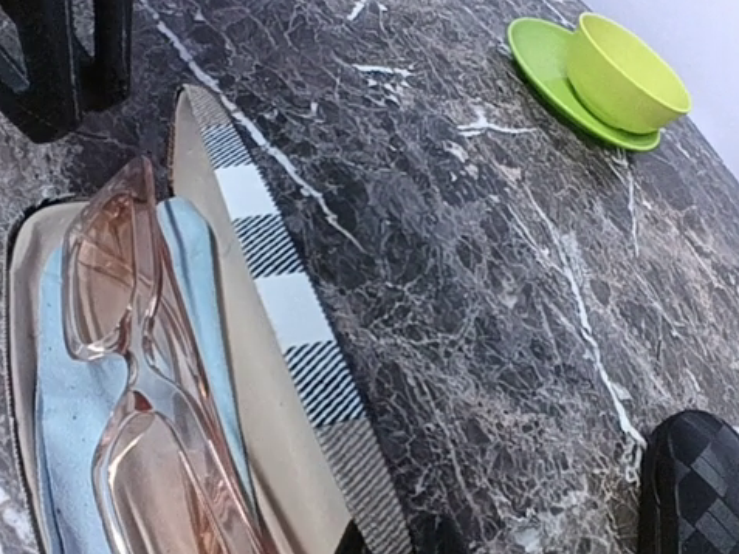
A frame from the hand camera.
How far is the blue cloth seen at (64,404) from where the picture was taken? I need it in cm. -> 12.7 cm
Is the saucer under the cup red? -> No, the saucer is green.
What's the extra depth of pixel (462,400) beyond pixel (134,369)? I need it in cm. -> 7.6 cm
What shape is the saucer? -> Round
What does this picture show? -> An open glasses case holding clear pinkish glasses and a cloth sits on a dark marbled surface, with a green cup or bowl on a saucer farther back and black gripper parts at the edges.
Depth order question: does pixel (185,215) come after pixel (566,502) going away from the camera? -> no
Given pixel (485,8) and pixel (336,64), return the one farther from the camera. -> pixel (485,8)
